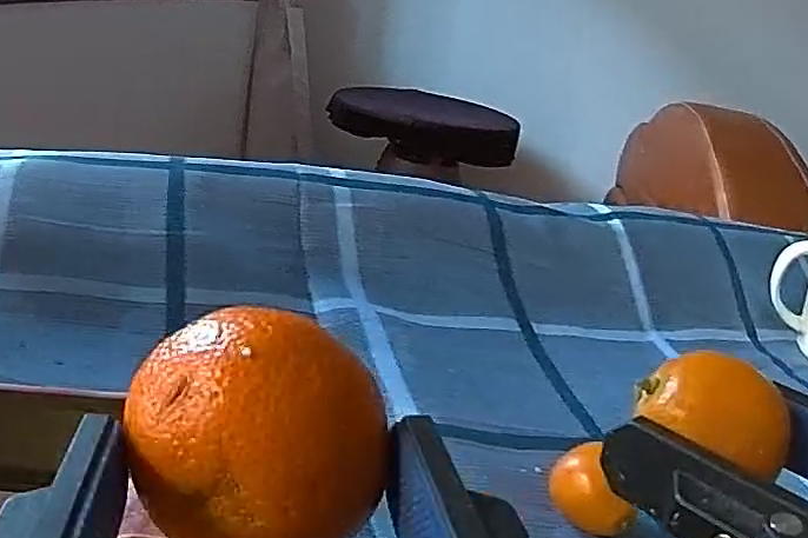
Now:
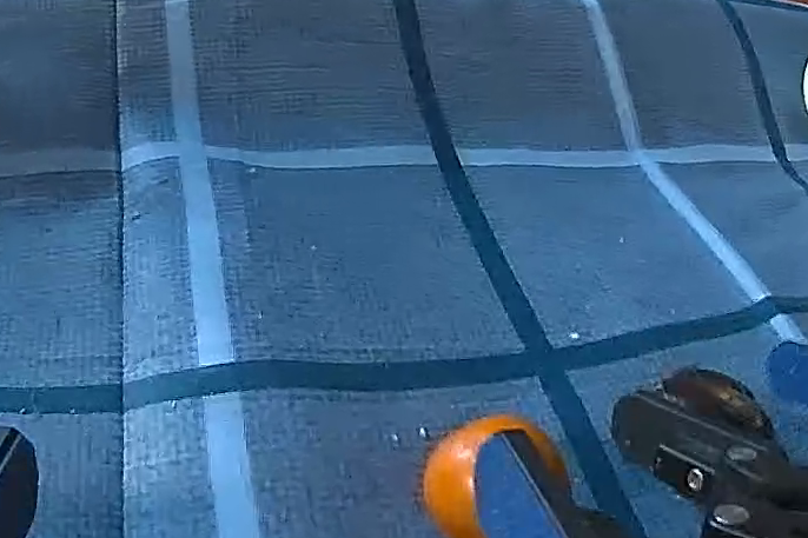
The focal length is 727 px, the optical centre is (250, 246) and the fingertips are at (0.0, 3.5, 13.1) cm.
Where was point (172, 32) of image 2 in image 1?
[341, 225]
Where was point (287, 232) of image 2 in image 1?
[432, 362]
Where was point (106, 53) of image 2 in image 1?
[293, 233]
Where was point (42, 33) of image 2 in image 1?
[243, 211]
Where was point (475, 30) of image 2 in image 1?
[541, 245]
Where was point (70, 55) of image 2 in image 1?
[264, 230]
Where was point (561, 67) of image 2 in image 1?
[599, 274]
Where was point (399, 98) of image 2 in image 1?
[492, 286]
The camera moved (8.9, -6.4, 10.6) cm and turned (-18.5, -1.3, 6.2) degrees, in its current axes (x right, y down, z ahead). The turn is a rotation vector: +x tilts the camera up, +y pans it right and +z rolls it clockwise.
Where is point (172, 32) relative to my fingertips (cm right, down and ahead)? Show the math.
Same point in image 1: (341, 225)
Lens distortion: small
With the camera's turn undone = (341, 225) rotated by (18.5, 1.3, -6.2) degrees = (348, -33)
Disparity in x = 348 − 172 = 176 px
Pixels from centre = 348 − 250 = 98 px
Depth = (focal length × move right − pixels from centre × move ahead) / disparity = (727 × 8.9 − 98 × 10.6) / 176 = (6470.3 − 1038.8) / 176 = 5431.5 / 176 = 30.9 cm
Right of the camera ≈ -3.4 cm
Down from the camera ≈ -9.5 cm
Offset = (right, down, depth) − fingertips = (-3.4, -9.5, 30.9) − (0.0, 3.5, 13.1) = (-3.4, -13.0, 17.8) cm
Would the fingertips close on that exact spot? no
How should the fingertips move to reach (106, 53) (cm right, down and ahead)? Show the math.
Same point in image 1: (293, 233)
Lens distortion: small
With the camera's turn undone = (293, 233) rotated by (18.5, 1.3, -6.2) degrees = (298, -18)
Disparity in x = 298 − 106 = 192 px
Pixels from centre = 298 − 250 = 48 px
Depth = (focal length × move right − pixels from centre × move ahead) / disparity = (727 × 8.9 − 48 × 10.6) / 192 = (6470.3 − 508.8) / 192 = 5961.5 / 192 = 31.0 cm
Right of the camera ≈ -6.4 cm
Down from the camera ≈ -8.6 cm
Offset = (right, down, depth) − fingertips = (-6.4, -8.6, 31.0) − (0.0, 3.5, 13.1) = (-6.4, -12.1, 17.9) cm
Would the fingertips close on that exact spot? no
